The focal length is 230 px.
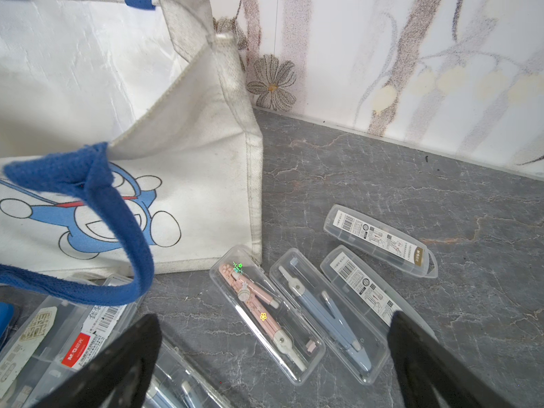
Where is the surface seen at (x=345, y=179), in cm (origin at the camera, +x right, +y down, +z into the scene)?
(11.8, -3.7, 36.9)

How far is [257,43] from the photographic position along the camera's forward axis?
1.297 ft

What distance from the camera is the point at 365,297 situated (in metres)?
0.256

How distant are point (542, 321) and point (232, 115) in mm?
404

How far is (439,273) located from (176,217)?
32.0 centimetres

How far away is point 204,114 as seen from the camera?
13.1 cm

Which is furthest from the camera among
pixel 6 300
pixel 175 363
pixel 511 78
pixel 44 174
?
pixel 511 78

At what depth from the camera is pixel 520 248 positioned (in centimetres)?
32.0

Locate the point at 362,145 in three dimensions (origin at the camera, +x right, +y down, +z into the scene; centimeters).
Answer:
(16.2, -9.8, 41.2)

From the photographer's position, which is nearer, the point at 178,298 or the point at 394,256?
the point at 178,298

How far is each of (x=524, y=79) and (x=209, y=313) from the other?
51.3cm

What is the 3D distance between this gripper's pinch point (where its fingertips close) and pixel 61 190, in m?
0.104

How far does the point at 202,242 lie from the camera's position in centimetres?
25.6

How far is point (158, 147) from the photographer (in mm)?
118

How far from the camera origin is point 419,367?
0.078 metres

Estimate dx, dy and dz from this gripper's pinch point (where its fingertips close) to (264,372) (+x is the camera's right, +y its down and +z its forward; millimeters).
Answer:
(-7, 107, 135)

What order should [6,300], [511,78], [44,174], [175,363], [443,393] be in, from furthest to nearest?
1. [511,78]
2. [6,300]
3. [175,363]
4. [44,174]
5. [443,393]

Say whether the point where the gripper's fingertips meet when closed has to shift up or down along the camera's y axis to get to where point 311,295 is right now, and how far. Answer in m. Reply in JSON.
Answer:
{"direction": "down", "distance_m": 0.048}

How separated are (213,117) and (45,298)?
261mm

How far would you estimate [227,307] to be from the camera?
26.0cm

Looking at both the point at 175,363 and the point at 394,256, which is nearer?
the point at 175,363

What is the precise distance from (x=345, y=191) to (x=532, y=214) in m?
0.285

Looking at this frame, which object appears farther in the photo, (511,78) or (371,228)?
(511,78)

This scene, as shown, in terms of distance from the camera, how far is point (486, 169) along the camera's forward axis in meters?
0.397

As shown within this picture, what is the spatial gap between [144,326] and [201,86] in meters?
0.104

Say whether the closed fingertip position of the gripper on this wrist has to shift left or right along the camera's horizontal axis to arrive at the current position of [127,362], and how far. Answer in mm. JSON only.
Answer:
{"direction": "left", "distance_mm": 49}

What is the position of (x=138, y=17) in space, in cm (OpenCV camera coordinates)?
(-13.6, -17.6, 22.7)
